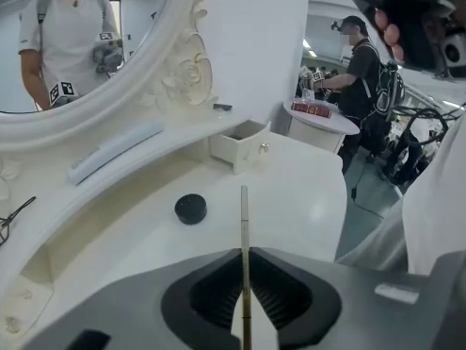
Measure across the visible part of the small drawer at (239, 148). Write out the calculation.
Physical size ≈ 13.8 cm
Edge pixels: (218, 158), (269, 134)
Apparent size = √((269 - 218)² + (158 - 134)²) = 56 px
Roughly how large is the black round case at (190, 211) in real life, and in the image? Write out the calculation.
Physical size ≈ 5.1 cm
Edge pixels: (190, 193), (190, 225)
Apparent size = 225 - 193 = 32 px
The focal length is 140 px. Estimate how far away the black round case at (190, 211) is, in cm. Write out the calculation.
Distance = focal length · physical size / apparent size = 140 · 5.1 / 32 = 22.3 cm
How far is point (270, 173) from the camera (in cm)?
32.3
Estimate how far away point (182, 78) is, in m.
0.269
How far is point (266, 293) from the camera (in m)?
0.082
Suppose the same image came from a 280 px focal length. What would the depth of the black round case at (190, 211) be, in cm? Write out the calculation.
Distance = focal length · physical size / apparent size = 280 · 5.1 / 32 = 44.6 cm
